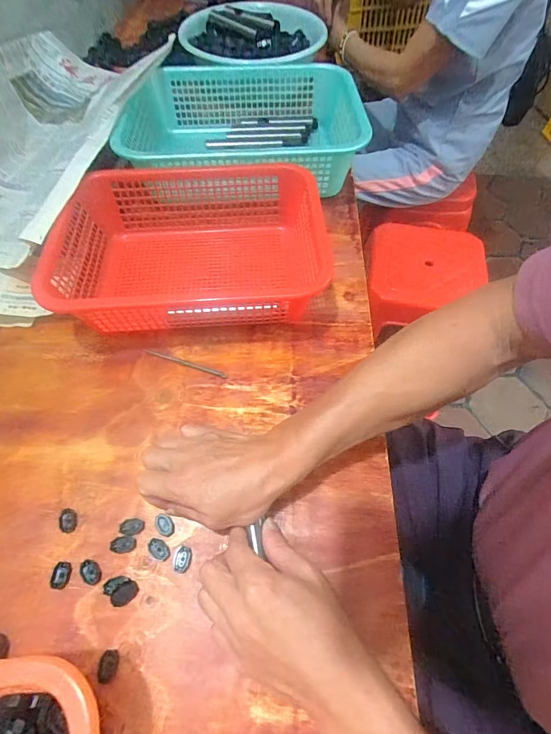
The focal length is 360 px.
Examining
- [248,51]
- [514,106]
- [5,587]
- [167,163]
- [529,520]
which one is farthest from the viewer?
[514,106]

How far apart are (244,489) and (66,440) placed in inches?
8.78

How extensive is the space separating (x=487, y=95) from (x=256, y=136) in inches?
20.50

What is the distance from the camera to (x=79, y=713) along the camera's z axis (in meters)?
0.225

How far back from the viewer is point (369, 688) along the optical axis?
0.238 m

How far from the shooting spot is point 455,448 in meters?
0.469

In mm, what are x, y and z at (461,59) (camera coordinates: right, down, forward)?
(366, -604, 714)

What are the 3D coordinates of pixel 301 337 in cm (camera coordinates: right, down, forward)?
(3.4, -4.0, 48.1)

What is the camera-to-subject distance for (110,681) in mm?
299

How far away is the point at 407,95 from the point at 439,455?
781 mm

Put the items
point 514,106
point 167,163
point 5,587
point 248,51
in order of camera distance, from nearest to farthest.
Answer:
1. point 5,587
2. point 167,163
3. point 248,51
4. point 514,106

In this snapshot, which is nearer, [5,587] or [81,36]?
[5,587]

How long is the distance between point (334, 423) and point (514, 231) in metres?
1.681

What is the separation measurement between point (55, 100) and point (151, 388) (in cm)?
63.1

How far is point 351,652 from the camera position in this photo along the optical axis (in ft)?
0.821

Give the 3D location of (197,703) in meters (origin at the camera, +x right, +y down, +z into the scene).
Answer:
(-0.063, 0.272, 0.294)

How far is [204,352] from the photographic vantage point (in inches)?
18.41

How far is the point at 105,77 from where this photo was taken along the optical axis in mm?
730

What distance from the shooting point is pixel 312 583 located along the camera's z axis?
278 mm

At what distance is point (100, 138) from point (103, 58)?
528 millimetres

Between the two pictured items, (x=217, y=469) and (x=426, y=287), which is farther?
(x=426, y=287)

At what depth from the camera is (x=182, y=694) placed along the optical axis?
11.69 inches
